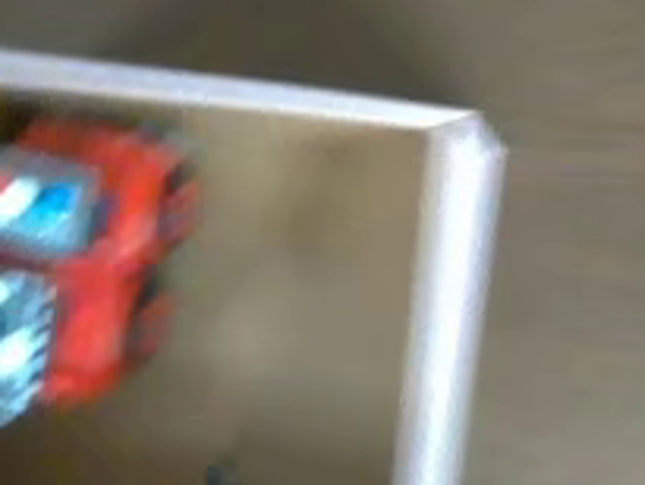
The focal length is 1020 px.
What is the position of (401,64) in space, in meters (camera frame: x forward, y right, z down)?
(0.403, 0.032, -0.070)

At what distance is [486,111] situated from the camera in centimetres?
39.4

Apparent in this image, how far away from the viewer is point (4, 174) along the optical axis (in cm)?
36.4

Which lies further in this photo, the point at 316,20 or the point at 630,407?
the point at 316,20

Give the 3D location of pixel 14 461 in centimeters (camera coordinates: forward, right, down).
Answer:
(43.5, -11.5, 8.3)

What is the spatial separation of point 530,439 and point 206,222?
0.152m

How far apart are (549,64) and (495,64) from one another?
21 millimetres

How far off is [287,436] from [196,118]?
12.9 cm

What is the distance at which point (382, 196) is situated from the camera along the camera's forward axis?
0.404 meters

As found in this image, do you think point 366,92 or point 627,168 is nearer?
point 627,168

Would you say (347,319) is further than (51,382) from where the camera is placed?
Yes

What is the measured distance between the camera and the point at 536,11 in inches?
15.37

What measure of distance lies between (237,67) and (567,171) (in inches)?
5.43

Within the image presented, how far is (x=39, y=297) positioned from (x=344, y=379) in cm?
11.6

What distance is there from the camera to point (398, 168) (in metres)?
0.403

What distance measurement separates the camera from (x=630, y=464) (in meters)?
0.379

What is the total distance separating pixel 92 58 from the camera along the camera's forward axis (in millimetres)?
436

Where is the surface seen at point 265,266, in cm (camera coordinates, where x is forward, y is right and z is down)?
(41.4, -2.0, 0.9)

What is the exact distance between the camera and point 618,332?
1.249 feet

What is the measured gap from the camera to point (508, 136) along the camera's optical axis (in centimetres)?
39.2

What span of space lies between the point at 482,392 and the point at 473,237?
60 mm
